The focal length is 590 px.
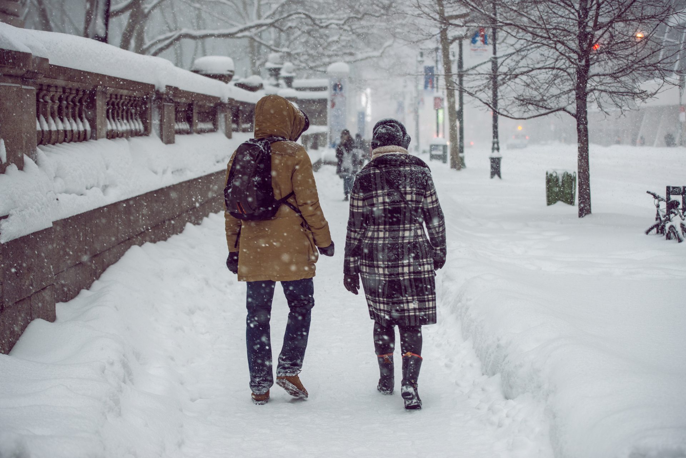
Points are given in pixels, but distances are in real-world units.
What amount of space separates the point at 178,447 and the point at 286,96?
23270mm

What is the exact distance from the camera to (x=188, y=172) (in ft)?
28.0

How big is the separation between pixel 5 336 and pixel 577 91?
995 centimetres

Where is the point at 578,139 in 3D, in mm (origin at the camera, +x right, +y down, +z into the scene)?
(4532, -1726, 11336)

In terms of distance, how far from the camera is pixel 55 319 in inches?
165

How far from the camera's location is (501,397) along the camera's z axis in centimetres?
388

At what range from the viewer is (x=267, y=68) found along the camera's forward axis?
2548cm

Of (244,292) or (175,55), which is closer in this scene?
(244,292)

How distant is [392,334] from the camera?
13.4 ft

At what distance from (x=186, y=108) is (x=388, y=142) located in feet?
20.5

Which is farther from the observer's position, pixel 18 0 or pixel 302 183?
pixel 18 0

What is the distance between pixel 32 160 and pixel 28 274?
0.84 metres

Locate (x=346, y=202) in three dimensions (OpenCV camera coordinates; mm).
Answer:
(76, -679, 14867)

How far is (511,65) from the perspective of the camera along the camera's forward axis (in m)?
11.9

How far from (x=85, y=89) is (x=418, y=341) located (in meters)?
3.73

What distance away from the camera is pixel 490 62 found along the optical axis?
1908 centimetres

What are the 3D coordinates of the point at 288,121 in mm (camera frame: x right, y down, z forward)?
(-364, -723, 3975)

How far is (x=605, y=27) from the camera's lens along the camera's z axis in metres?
9.88

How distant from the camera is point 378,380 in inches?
179

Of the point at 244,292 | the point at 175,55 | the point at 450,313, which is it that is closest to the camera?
the point at 450,313

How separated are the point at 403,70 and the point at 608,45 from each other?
32.1m

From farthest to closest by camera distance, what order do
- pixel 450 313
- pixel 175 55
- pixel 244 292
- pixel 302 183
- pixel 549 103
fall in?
pixel 175 55 → pixel 549 103 → pixel 244 292 → pixel 450 313 → pixel 302 183

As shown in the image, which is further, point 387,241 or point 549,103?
point 549,103
